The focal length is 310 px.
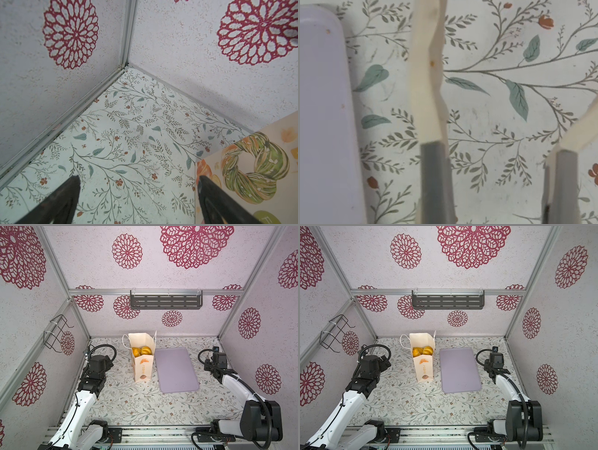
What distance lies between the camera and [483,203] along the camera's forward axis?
233mm

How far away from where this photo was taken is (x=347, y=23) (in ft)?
1.03

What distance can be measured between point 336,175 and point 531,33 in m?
0.21

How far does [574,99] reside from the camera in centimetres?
26.3

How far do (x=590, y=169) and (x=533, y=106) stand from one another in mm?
70

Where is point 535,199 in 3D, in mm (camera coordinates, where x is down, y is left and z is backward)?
(65, -70, -231)

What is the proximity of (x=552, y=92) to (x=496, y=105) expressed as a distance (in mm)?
53

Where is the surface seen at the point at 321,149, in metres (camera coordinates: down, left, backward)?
(0.028, 0.095, -0.259)

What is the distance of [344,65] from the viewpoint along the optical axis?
0.29 meters

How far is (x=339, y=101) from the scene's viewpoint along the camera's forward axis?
276 mm

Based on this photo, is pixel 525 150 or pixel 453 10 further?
pixel 453 10

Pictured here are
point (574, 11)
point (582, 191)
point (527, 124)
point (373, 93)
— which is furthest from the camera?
point (574, 11)

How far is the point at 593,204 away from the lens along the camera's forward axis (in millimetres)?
225

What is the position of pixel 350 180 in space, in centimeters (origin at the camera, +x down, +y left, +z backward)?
(4.9, 7.1, -24.7)

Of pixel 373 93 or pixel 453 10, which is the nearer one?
pixel 373 93

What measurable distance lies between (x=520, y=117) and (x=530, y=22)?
0.10 meters

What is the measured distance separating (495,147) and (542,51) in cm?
10.4

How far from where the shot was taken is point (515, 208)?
0.753 ft

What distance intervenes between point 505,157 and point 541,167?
31 millimetres

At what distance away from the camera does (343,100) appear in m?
0.28

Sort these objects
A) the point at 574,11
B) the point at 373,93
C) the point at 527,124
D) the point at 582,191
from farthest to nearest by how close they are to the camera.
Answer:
the point at 574,11
the point at 373,93
the point at 527,124
the point at 582,191

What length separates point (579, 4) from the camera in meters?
0.31
